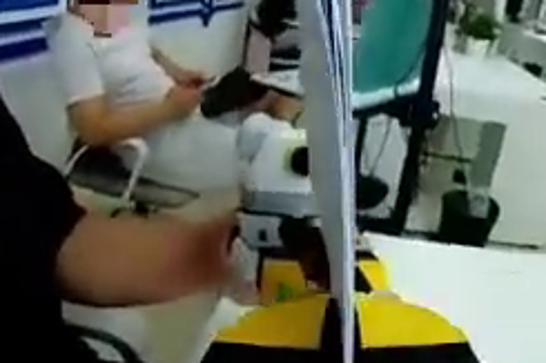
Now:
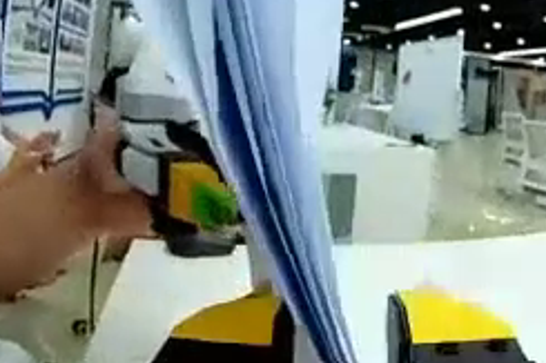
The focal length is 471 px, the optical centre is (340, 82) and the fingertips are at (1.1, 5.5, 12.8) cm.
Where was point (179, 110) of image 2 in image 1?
[295, 202]
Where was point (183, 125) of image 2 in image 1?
[300, 218]
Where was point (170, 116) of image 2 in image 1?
[283, 210]
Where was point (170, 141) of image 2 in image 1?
[278, 235]
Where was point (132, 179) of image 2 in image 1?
[236, 264]
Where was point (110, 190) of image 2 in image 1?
[218, 264]
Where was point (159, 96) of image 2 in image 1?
[273, 193]
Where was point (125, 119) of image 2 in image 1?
[242, 207]
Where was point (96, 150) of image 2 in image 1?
[214, 229]
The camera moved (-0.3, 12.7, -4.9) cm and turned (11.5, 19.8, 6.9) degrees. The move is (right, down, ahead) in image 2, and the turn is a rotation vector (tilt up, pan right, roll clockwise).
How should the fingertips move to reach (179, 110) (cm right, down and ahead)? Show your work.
In image 1: (295, 202)
Lens distortion: small
With the camera's turn undone = (295, 202) rotated by (-11.5, -19.8, -6.9) degrees = (131, 345)
Shift in y = 345 - 110 = 235 px
Pixels from centre = 345 - 82 = 263 px
Depth = (focal length * move down - pixels from centre * move ahead) / shift = (471 * 12.7 - 263 * (-4.9)) / 235 = (5981.7 - (-1288.7)) / 235 = 7270.4 / 235 = 30.9 cm
Right of the camera ≈ -11.1 cm
Down from the camera ≈ 1.9 cm
Offset = (right, down, depth) - fingertips = (-11.1, 1.9, 30.9) - (1.1, 5.5, 12.8) = (-12.2, -3.6, 18.1) cm
Would the fingertips close on that exact spot? no
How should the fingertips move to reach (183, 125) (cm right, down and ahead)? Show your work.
In image 1: (300, 218)
Lens distortion: small
With the camera's turn undone = (300, 218) rotated by (-11.5, -19.8, -6.9) degrees = (139, 364)
Shift in y = 364 - 125 = 239 px
Pixels from centre = 364 - 82 = 282 px
Depth = (focal length * move down - pixels from centre * move ahead) / shift = (471 * 12.7 - 282 * (-4.9)) / 239 = (5981.7 - (-1381.8)) / 239 = 7363.5 / 239 = 30.8 cm
Right of the camera ≈ -10.7 cm
Down from the camera ≈ 3.0 cm
Offset = (right, down, depth) - fingertips = (-10.7, 3.0, 30.8) - (1.1, 5.5, 12.8) = (-11.8, -2.5, 18.0) cm
Would the fingertips close on that exact spot? no
